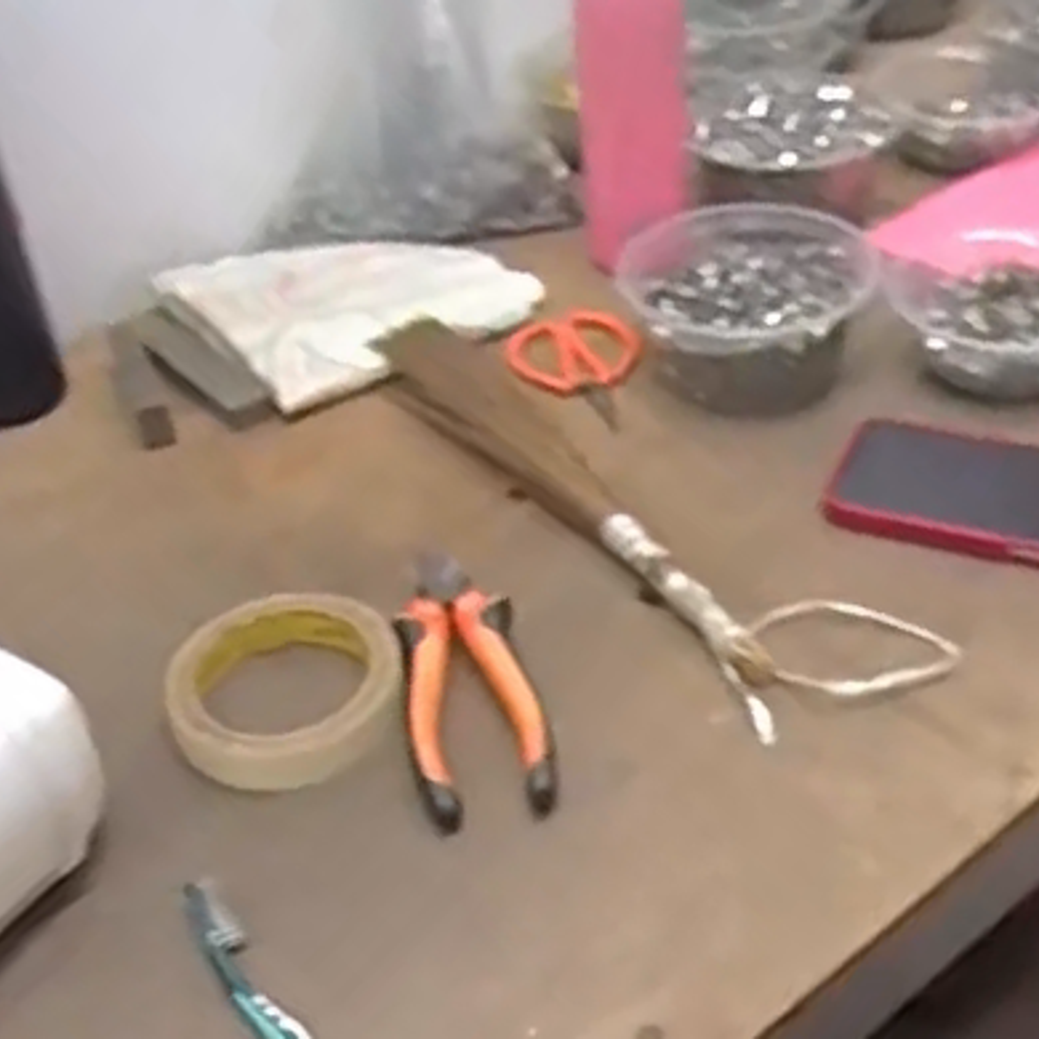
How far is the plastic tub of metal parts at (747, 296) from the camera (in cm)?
82.2
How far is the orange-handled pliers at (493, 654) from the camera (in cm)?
63.4
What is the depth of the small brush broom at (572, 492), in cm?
72.8
